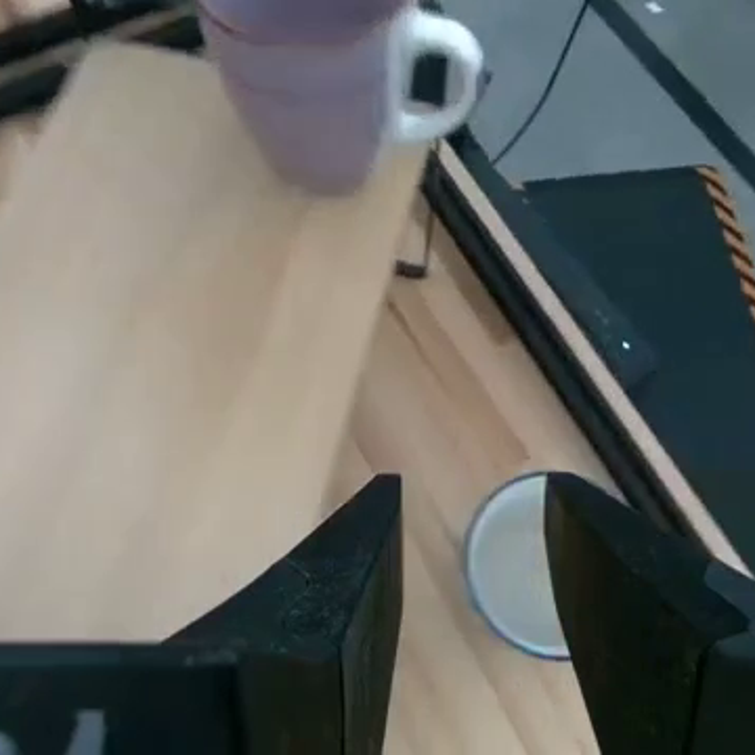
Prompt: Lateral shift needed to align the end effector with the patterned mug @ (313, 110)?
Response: Looks like 5.1 centimetres to the left.

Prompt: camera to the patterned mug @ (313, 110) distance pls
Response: That's 27.4 centimetres.

